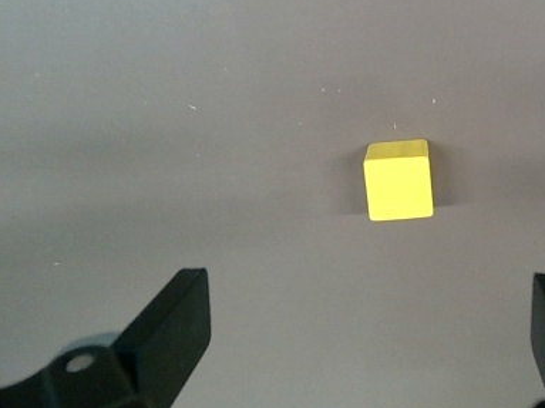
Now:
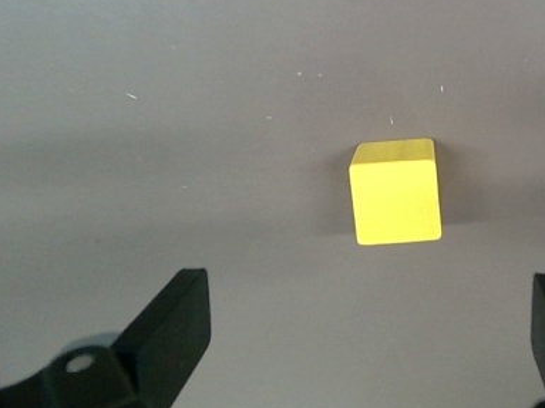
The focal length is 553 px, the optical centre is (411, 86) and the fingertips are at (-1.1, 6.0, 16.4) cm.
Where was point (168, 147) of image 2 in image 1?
[219, 146]
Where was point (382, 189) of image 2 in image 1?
[388, 179]
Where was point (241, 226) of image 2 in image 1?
[275, 208]
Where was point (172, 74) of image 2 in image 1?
[224, 90]
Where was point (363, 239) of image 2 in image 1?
[374, 216]
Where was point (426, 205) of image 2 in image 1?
[422, 190]
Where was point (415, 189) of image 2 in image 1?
[413, 178]
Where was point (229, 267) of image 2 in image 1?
[264, 241]
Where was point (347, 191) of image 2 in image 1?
[362, 180]
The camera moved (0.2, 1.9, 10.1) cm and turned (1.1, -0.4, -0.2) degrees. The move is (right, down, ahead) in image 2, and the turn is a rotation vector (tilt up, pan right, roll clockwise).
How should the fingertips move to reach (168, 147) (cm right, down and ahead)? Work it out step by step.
Same point in image 1: (219, 146)
Lens distortion: small
With the camera's turn undone = (219, 146) rotated by (-1.1, 0.4, 0.2) degrees = (223, 156)
Parallax in x = 223 - 168 = 55 px
Pixels from centre = 223 - 411 = -188 px
Depth = (focal length * move right - pixels from centre * move ahead) / parallax = (553 * 0.2 - (-188) * 10.1) / 55 = (110.6 - (-1898.8)) / 55 = 2009.4 / 55 = 36.5 cm
Right of the camera ≈ -16.2 cm
Down from the camera ≈ 4.1 cm
Offset = (right, down, depth) - fingertips = (-16.2, 4.1, 36.5) - (-1.1, 6.0, 16.4) = (-15.1, -1.9, 20.1) cm
Between the fingers? no
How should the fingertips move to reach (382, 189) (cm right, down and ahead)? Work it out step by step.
Same point in image 1: (388, 179)
Lens distortion: small
With the camera's turn undone = (388, 179) rotated by (-1.1, 0.4, 0.2) degrees = (391, 190)
Parallax in x = 391 - 382 = 9 px, too small to triangulate
Depth ≈ 31.1 cm
Right of the camera = (x - centre x) * depth / focal length = (382 - 411) * 31.1 / 553 = -1.6 cm
Down from the camera = (y - centre y) * depth / focal length = (189 - 86) * 31.1 / 553 = 5.8 cm
Offset = (right, down, depth) - fingertips = (-1.6, 5.8, 31.1) - (-1.1, 6.0, 16.4) = (-0.5, -0.2, 14.7) cm
Between the fingers? no
